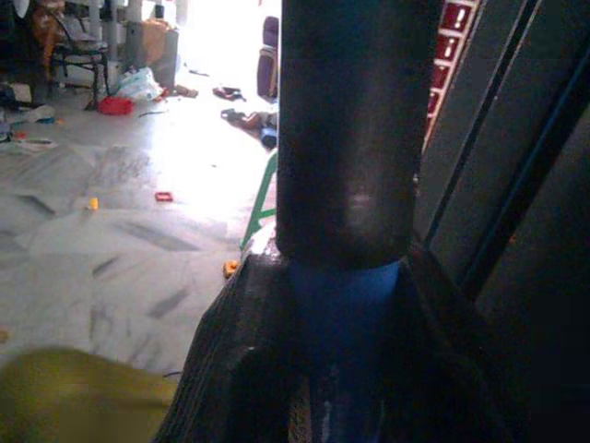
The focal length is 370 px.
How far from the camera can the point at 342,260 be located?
0.06m

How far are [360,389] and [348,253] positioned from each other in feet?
0.10

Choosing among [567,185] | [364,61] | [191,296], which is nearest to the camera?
[364,61]

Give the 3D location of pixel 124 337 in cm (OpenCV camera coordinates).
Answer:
(-45.5, 32.1, 99.9)

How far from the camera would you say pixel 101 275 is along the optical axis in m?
1.18

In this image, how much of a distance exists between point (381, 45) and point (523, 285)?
364mm

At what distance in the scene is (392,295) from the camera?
0.07 meters

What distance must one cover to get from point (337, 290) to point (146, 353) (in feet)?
3.42

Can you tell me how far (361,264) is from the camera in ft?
0.20

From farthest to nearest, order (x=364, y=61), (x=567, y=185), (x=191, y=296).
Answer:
(x=191, y=296) → (x=567, y=185) → (x=364, y=61)

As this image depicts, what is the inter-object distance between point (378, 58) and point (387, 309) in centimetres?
4.2

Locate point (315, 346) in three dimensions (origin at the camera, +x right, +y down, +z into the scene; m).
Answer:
(0.004, 0.024, 0.070)

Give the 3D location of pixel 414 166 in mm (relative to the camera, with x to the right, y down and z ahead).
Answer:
(20, -8, 63)

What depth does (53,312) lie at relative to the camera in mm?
1024

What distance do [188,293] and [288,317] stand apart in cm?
119.5

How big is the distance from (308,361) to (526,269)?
34.0cm

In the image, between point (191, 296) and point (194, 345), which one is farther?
point (191, 296)

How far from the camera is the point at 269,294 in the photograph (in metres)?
0.06

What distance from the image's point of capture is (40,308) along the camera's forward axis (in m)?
1.03

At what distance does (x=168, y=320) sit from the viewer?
107.5cm

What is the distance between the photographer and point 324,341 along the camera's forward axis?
0.226 ft

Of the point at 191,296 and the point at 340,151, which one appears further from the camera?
the point at 191,296
